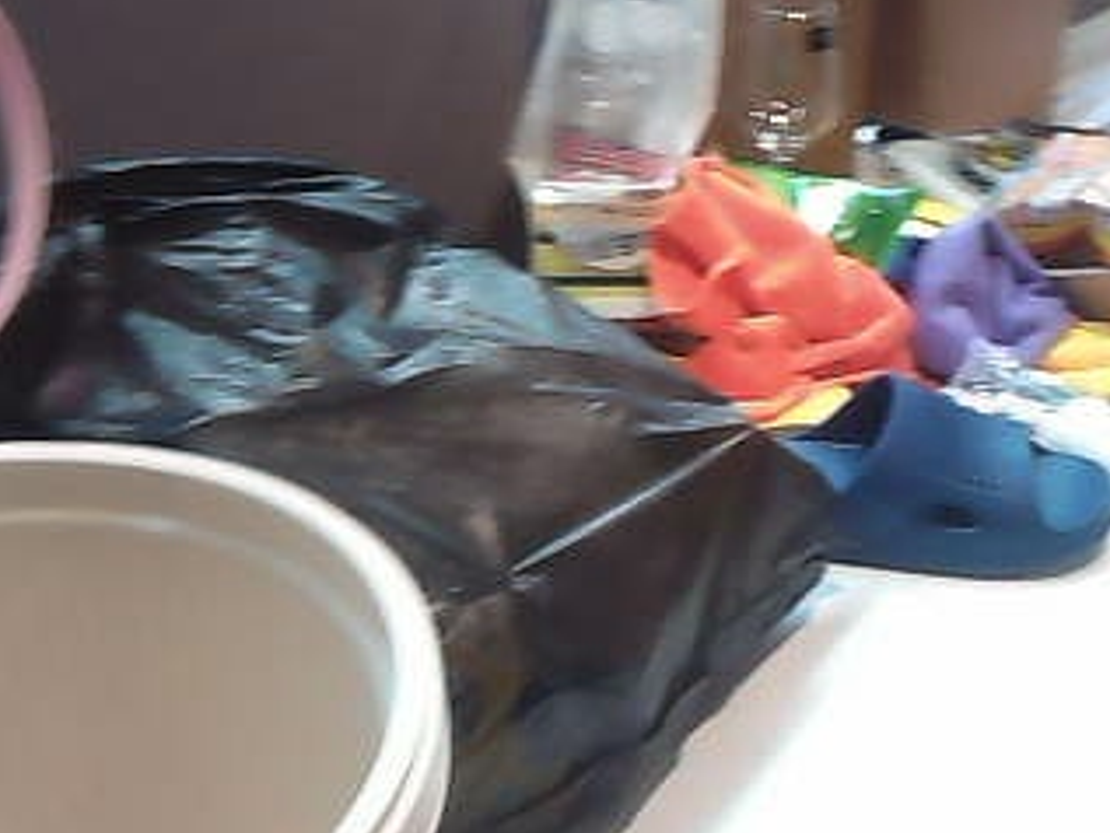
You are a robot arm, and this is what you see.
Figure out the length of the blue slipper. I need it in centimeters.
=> 18.1 cm.
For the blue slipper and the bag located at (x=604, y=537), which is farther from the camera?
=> The blue slipper.
